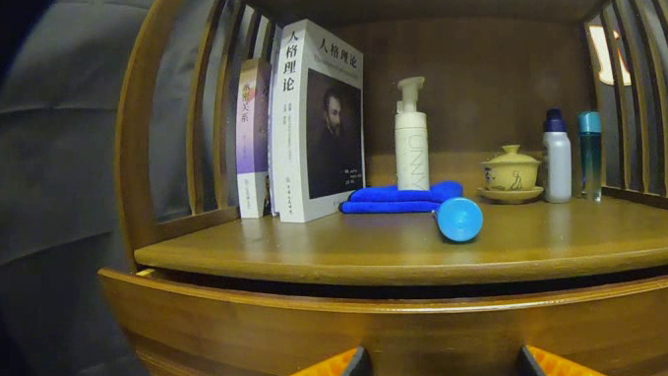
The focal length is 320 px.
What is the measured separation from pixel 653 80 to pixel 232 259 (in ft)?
1.564

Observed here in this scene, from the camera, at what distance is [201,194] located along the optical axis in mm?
365

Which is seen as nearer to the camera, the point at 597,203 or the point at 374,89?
the point at 597,203

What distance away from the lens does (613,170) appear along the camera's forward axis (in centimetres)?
35.0

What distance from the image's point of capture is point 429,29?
1.621 ft

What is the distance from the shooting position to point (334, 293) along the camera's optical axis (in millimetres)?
185

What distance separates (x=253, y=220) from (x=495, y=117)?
409mm

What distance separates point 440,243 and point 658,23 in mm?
398

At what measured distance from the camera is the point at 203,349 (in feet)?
0.593

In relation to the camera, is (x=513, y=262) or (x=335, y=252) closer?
(x=513, y=262)

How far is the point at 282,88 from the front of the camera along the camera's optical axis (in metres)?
0.355

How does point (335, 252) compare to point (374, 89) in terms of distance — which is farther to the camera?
point (374, 89)

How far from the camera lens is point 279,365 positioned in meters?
0.159

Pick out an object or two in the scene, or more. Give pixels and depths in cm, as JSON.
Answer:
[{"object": "countertop", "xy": [435, 248], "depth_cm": 20.3}, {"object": "curved brown wooden drawer", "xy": [445, 332], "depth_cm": 12.6}]

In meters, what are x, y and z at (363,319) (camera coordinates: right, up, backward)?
(0.010, -0.069, -0.139)

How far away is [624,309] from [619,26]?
45.2cm

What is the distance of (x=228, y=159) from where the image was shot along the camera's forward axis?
0.430 meters

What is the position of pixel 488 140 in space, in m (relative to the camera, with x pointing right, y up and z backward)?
(0.245, 0.095, -0.477)
